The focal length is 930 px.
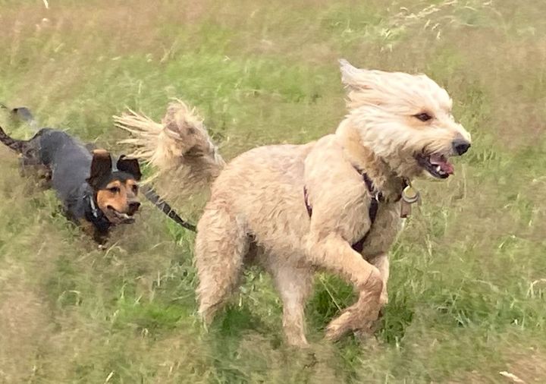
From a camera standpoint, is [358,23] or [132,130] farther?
[358,23]

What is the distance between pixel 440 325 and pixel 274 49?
18.0ft

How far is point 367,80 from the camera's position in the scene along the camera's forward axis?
4.54 m

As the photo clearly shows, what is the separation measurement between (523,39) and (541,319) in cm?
477

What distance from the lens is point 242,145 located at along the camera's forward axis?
743 centimetres

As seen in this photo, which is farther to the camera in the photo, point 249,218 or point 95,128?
point 95,128

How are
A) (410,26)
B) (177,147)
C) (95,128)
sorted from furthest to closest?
1. (410,26)
2. (95,128)
3. (177,147)

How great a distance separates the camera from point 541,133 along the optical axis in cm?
710

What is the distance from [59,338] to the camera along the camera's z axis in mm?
4855

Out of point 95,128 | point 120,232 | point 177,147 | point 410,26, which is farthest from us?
point 410,26

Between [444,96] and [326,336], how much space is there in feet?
4.42

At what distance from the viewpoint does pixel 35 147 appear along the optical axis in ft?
24.6

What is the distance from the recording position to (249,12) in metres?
11.0

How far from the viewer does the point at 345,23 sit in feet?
34.0

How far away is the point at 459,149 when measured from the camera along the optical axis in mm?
4270

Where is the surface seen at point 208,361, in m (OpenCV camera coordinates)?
(-0.32, 0.85, 4.63)

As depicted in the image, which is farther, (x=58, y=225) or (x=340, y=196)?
(x=58, y=225)

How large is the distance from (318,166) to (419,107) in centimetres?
64

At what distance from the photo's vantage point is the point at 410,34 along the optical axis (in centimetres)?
943

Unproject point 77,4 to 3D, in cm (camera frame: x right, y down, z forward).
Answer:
(-249, -240, 1181)

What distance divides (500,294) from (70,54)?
6.40 meters

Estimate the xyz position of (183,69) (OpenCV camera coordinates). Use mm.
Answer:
(-907, -1237, 9344)

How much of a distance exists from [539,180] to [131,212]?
2852 millimetres
